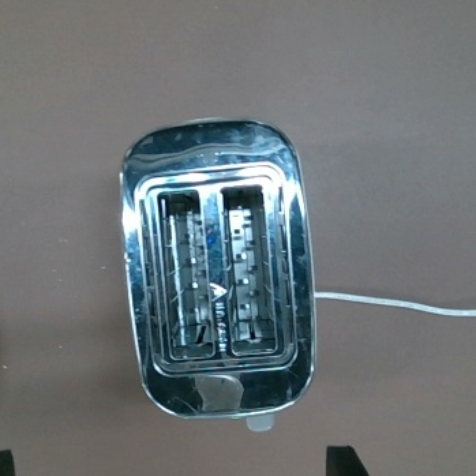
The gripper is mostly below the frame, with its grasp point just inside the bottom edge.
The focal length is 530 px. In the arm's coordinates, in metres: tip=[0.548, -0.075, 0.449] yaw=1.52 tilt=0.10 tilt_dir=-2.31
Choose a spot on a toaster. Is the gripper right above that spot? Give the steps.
Toaster: at (218, 285)
Spot straight below the gripper: (217, 320)
Error right in the picture ≈ 0.003 m
Error up in the picture ≈ 0.028 m
Picture right, in the arm's axes = (cos(yaw), sin(yaw)) = (cos(1.52), sin(1.52)) = (0.051, 0.999)
Picture up, in the arm's axes = (-sin(yaw), cos(yaw)) = (-0.999, 0.051)
Move = error right · picture right + error up · picture up = 0.003 · (0.051, 0.999) + 0.028 · (-0.999, 0.051) = (-0.028, 0.004) m
New position = tip + move = (0.548, -0.075) + (-0.028, 0.004) = (0.520, -0.071) m
Length of the move = √((-0.028)² + 0.004²) = 0.028 m
Lined up (within 0.02 m)? 0.028 ≥ 0.02, so no
